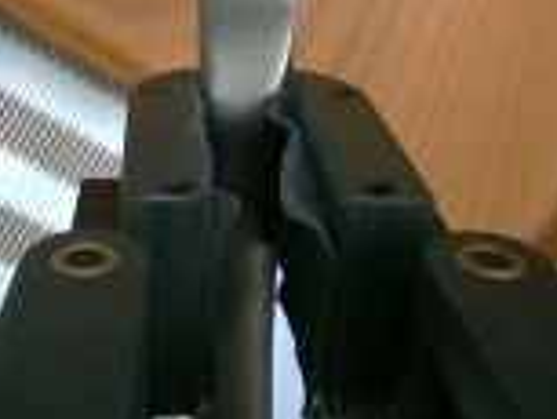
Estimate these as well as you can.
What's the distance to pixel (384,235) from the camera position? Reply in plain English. The depth of pixel (384,235) is 8.2 centimeters.
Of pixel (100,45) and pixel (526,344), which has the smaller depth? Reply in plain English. Comparing pixel (100,45) and pixel (526,344), the smaller distance from the camera belongs to pixel (526,344).
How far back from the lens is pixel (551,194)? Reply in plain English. From the look of it, pixel (551,194) is 22.2 centimeters from the camera.
